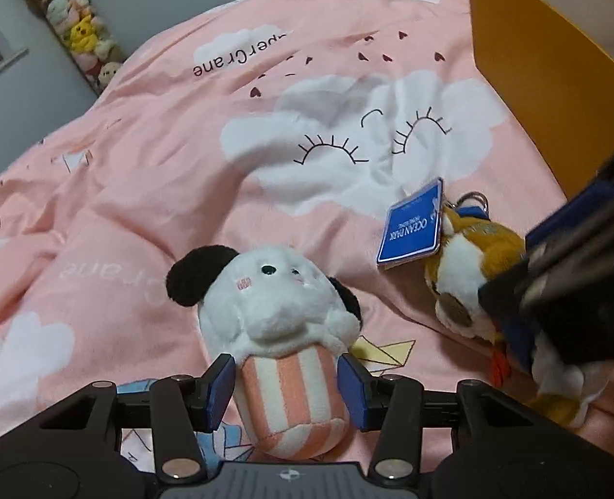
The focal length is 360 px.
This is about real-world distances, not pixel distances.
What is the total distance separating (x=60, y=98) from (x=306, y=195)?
1884 millimetres

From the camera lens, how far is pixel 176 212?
0.257 meters

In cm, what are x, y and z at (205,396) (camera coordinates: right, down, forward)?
(-3.1, 4.4, 10.1)

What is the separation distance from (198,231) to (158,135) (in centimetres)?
18.8

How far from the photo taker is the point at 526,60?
0.188 metres

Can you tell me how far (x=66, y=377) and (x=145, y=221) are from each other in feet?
0.478

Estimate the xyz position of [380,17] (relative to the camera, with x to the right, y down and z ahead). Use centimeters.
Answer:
(10.9, -33.5, 43.8)

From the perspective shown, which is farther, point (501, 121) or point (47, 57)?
point (47, 57)

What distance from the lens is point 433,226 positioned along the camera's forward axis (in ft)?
0.545

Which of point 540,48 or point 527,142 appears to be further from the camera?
point 527,142

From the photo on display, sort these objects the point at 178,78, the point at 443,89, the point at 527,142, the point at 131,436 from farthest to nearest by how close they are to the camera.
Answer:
the point at 178,78 > the point at 443,89 > the point at 527,142 > the point at 131,436

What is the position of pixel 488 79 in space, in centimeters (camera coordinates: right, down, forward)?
(16.1, -15.4, 26.9)

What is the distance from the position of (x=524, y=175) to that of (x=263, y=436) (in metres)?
0.228

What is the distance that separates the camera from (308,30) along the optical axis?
1.563ft

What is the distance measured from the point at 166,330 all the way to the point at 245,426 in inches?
3.44

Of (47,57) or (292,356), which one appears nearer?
(292,356)

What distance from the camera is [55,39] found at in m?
1.408

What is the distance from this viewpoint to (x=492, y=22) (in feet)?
0.684

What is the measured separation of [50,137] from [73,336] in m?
0.418

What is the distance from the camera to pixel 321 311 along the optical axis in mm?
162

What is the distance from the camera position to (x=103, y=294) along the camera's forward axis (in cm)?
19.9

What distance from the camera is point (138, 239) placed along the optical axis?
10.17 inches

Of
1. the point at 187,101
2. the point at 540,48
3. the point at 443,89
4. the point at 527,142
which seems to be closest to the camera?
the point at 540,48
